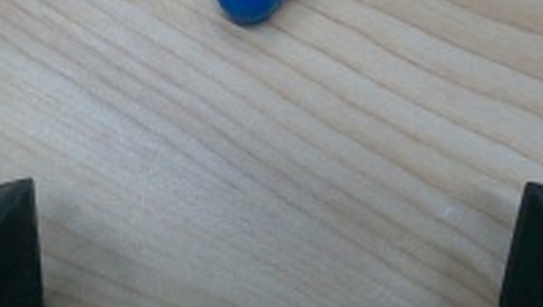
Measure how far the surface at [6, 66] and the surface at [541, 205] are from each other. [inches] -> 4.1in.
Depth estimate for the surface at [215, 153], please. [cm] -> 11.6cm.
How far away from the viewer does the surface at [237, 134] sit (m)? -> 0.119m.
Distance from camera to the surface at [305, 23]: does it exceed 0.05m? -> Yep.
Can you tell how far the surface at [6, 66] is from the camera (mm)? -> 123mm.
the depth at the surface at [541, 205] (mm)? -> 86mm.
